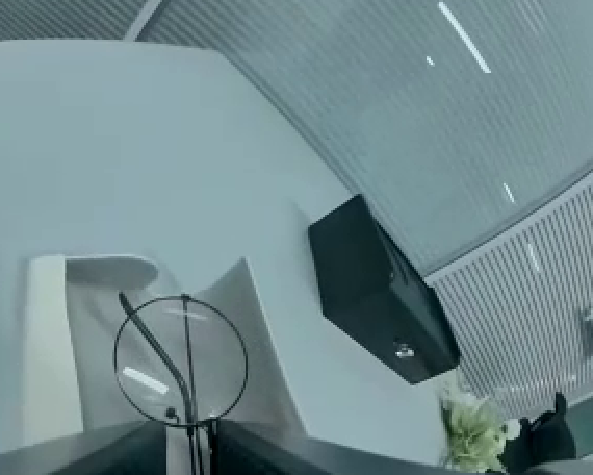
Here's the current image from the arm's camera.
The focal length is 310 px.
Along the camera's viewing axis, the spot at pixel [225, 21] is 73.6 centimeters out.
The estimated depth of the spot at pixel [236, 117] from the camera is 48.5 centimeters.
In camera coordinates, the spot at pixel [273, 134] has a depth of 61.2 centimeters.
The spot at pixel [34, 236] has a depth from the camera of 11.8 centimeters.
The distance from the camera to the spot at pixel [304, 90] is 82.4 centimeters.
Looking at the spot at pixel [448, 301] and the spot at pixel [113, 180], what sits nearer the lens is the spot at pixel [113, 180].
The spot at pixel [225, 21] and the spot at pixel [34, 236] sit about 83.5 centimeters from each other.
